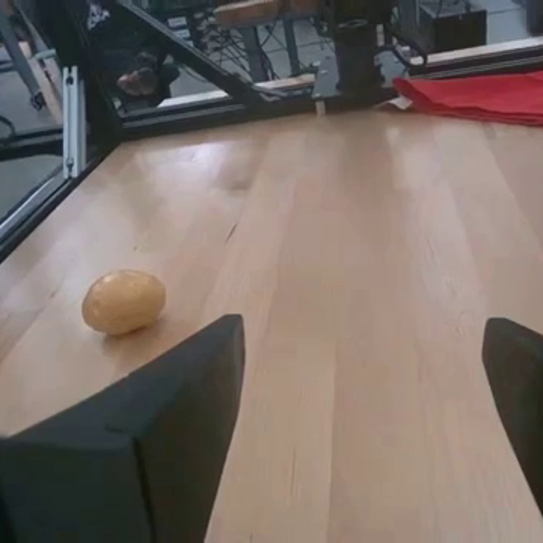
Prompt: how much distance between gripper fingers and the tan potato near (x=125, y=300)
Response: 262 millimetres

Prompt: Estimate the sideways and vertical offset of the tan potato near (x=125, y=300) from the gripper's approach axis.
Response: left by 142 millimetres / down by 81 millimetres

